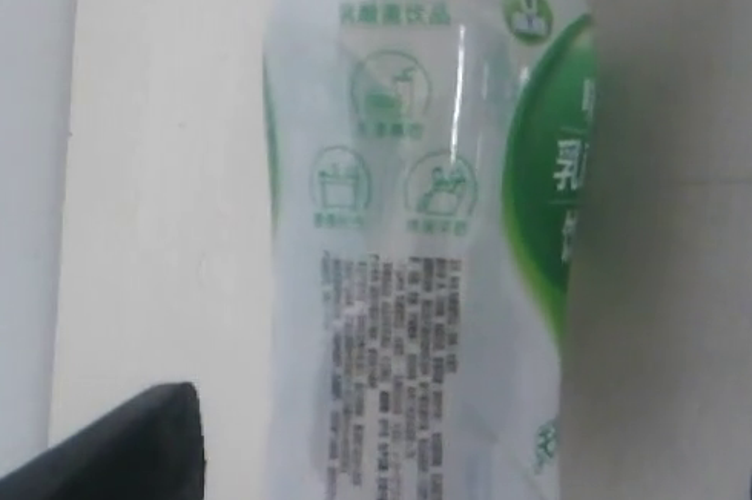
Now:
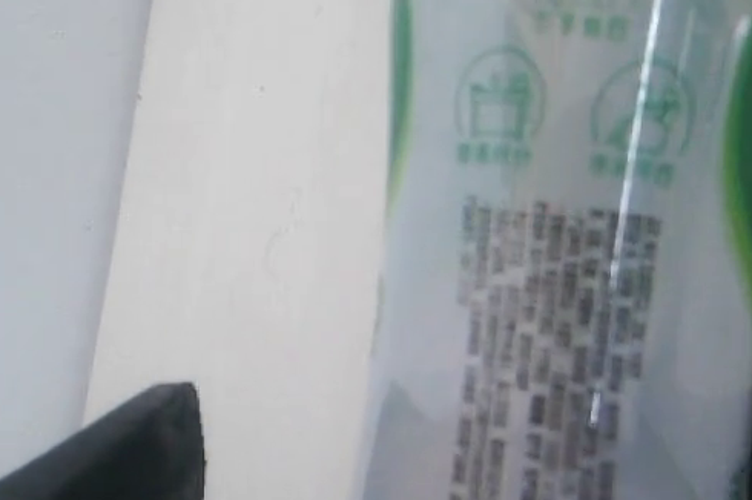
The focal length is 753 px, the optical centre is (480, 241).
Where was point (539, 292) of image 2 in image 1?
[378, 318]
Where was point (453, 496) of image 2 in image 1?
[330, 468]
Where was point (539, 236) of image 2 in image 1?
[375, 278]
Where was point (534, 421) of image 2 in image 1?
[383, 409]
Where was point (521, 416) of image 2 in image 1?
[373, 406]
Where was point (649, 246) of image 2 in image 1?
[454, 279]
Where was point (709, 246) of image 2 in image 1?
[500, 274]
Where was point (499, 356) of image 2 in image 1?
[355, 365]
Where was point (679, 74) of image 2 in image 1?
[462, 158]
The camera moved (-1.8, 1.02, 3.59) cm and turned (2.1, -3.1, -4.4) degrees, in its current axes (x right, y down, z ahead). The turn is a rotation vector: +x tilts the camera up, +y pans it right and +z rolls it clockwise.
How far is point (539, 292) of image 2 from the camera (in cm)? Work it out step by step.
Match in image 1: (378, 318)
Lens distortion: small
With the camera's turn undone = (378, 318) rotated by (-2.1, 3.1, 4.4) degrees = (412, 339)
Shift in x = 412 - 539 = -127 px
Pixels from centre = 412 - 480 = -68 px
Depth = (focal length * move right - pixels from centre * move ahead) / shift = (753 * (-1.8) - (-68) * 3.59) / (-127) = (-1355.4 - (-244.12)) / (-127) = -1111.28 / (-127) = 8.8 cm
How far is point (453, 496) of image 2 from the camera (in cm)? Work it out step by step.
Match in image 1: (330, 468)
Lens distortion: small
With the camera's turn undone = (330, 468) rotated by (-2.1, 3.1, 4.4) degrees = (352, 485)
Shift in x = 352 - 453 = -101 px
Pixels from centre = 352 - 480 = -128 px
Depth = (focal length * move right - pixels from centre * move ahead) / shift = (753 * (-1.8) - (-128) * 3.59) / (-101) = (-1355.4 - (-459.52)) / (-101) = -895.88 / (-101) = 8.9 cm
